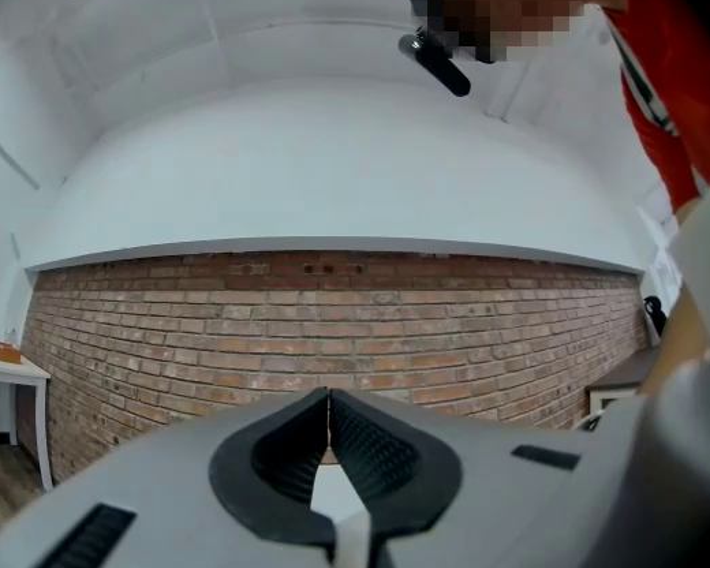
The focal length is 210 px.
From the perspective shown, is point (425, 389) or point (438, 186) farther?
point (438, 186)

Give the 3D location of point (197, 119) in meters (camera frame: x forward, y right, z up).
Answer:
(0.953, -1.051, 1.171)

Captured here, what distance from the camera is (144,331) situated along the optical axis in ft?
1.949

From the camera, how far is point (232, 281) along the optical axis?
72.1cm

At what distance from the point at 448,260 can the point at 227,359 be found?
975 millimetres

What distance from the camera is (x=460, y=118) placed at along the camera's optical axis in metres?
1.248

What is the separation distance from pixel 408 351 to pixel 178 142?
1.691 metres

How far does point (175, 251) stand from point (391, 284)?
35.36 inches

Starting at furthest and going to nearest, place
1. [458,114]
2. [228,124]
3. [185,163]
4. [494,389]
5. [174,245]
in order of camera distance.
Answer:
[458,114] → [228,124] → [185,163] → [494,389] → [174,245]

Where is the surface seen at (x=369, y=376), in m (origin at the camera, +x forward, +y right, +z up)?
(0.663, 0.053, -0.311)

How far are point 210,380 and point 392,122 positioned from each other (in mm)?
1586

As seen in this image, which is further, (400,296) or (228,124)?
(228,124)

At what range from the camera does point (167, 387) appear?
53.9 cm

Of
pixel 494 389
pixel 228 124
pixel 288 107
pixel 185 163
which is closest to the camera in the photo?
pixel 494 389

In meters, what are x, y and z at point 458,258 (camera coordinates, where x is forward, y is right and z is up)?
(0.894, 0.465, 0.113)

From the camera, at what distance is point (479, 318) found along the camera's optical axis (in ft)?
2.623

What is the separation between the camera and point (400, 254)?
2.826ft

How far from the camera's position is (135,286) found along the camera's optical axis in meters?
0.653

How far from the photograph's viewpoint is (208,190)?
715 mm

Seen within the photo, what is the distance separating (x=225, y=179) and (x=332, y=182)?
478 millimetres

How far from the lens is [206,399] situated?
554mm

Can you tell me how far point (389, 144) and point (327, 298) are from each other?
2.807ft
